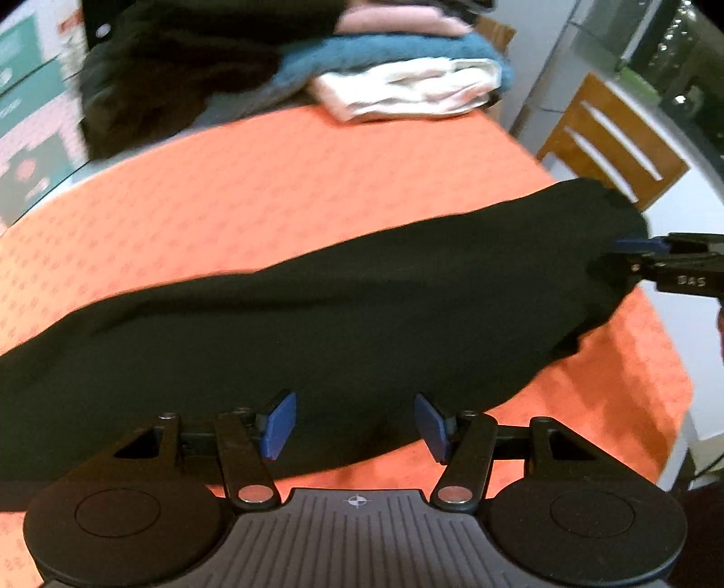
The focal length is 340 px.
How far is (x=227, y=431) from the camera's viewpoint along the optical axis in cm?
8.5

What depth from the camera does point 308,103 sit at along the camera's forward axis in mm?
368

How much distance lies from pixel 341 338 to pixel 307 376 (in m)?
0.033

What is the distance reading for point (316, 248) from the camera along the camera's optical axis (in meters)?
0.264

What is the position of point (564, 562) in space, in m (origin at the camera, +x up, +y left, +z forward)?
(-0.041, -0.034, 0.035)

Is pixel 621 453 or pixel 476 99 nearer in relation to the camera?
pixel 621 453

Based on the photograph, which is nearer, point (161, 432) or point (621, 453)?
point (161, 432)

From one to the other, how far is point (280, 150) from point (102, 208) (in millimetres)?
193

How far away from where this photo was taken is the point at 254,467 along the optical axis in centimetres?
6.9

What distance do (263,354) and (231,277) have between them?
0.179 feet

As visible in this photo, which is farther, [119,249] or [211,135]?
[211,135]

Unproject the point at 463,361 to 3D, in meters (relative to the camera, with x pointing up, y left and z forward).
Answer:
(-0.034, -0.072, 0.220)

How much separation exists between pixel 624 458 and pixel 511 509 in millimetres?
295

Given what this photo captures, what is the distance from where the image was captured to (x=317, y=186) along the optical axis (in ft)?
0.977

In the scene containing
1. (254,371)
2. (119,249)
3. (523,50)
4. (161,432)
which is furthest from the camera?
(523,50)

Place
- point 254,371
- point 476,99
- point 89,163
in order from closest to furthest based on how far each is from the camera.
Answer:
point 254,371 < point 89,163 < point 476,99

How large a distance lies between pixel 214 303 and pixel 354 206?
0.154 metres

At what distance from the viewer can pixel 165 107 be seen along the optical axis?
0.876ft

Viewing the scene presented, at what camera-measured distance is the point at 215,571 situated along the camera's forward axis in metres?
0.037

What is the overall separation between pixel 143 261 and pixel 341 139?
0.244 metres

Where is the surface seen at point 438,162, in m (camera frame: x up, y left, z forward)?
(0.172, -0.093, 0.353)

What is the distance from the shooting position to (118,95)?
0.213 m

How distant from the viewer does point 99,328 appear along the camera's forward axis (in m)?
0.177
